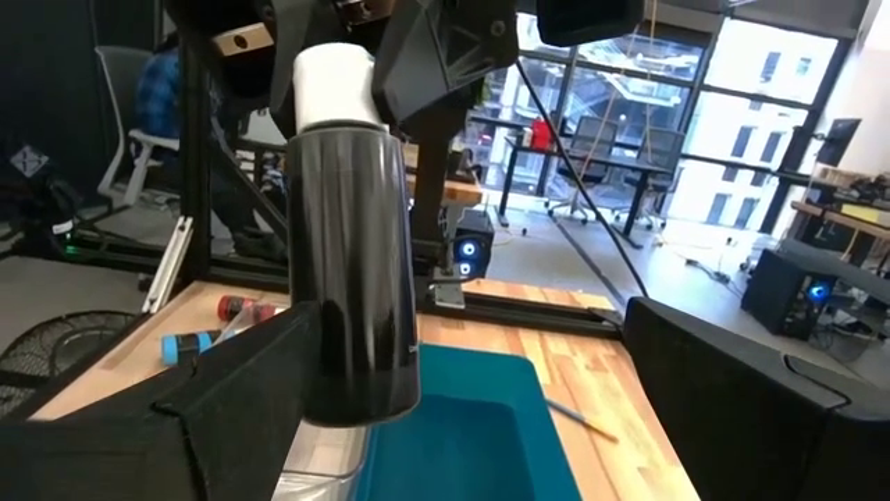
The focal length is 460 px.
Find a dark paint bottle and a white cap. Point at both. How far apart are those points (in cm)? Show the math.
Dark paint bottle: pixel (355, 265), depth ≈ 10.5 cm
White cap: pixel (335, 84), depth ≈ 11.8 cm
Gap across the image ≈ 4.7 cm
Depth gap = 11.8 − 10.5 = 1.3 cm
Total distance = √(gap across the image² + depth gap²) = √(4.7² + 1.3²) = 4.9 cm
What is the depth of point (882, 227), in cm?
272.0
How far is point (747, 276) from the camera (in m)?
3.706
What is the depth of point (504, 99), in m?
4.409
